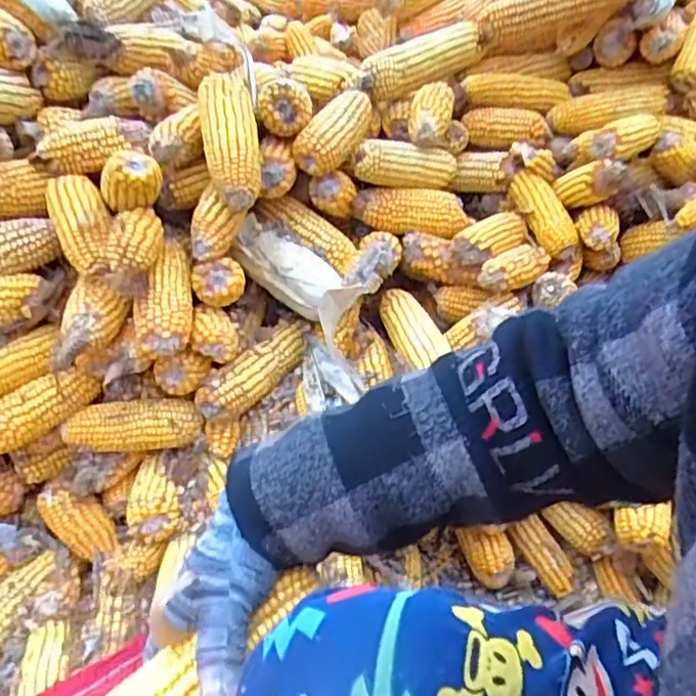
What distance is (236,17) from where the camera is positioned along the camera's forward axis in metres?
1.019

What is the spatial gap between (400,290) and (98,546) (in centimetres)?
44.6

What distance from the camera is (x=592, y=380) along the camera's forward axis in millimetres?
307

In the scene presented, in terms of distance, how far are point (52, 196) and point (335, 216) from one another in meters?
0.309

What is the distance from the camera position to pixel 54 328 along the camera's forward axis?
651 millimetres

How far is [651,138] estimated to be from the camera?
72.0 centimetres

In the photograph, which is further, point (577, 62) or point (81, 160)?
point (577, 62)

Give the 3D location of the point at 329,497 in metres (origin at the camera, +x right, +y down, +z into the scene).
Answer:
(-0.011, 0.084, 0.351)

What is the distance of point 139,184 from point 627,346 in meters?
0.455

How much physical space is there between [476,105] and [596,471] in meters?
0.567

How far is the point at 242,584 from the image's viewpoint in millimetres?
342

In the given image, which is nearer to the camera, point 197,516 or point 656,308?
point 656,308

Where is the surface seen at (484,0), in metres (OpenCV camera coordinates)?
(0.171, -0.434, 0.784)

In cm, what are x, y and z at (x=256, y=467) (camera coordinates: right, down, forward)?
(-5.4, 7.0, 36.8)

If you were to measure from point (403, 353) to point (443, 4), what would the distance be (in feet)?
1.588

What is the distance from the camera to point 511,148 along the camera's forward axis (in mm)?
775

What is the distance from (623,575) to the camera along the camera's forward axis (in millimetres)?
733

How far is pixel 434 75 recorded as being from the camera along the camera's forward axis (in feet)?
2.502

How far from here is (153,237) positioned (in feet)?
1.954

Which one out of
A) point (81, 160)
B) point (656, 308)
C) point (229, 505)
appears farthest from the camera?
point (81, 160)

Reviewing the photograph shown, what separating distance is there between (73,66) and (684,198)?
69.0cm

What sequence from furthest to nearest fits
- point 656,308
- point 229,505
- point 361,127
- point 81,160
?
point 361,127 → point 81,160 → point 229,505 → point 656,308
